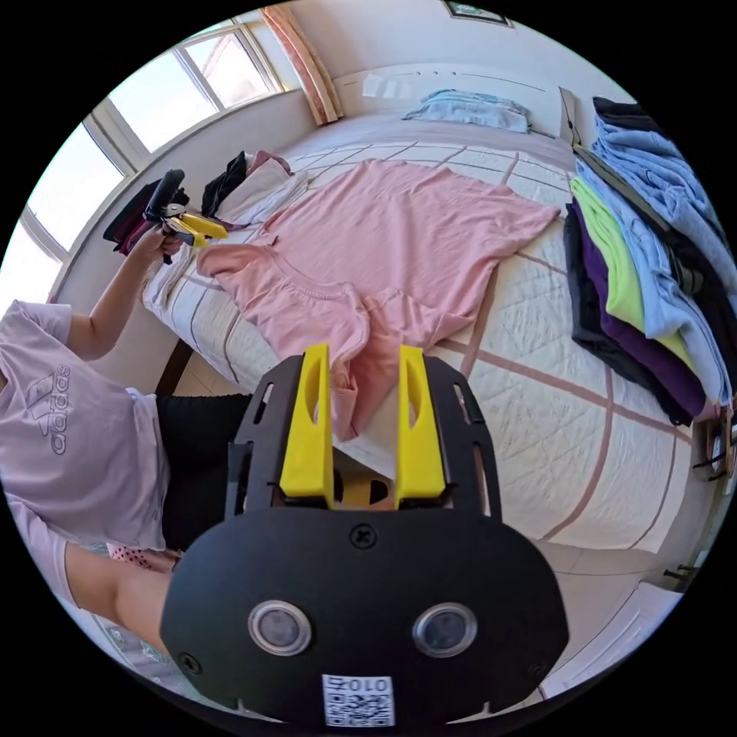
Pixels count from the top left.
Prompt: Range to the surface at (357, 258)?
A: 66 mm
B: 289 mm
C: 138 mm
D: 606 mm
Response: B: 289 mm

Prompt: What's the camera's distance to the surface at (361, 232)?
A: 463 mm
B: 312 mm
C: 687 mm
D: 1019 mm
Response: B: 312 mm

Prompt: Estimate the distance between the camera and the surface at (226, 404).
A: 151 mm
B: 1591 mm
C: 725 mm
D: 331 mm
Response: D: 331 mm

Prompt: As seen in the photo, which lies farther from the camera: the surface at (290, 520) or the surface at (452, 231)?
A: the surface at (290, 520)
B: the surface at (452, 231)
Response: B: the surface at (452, 231)

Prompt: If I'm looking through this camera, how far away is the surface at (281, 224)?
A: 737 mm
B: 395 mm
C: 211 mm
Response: B: 395 mm

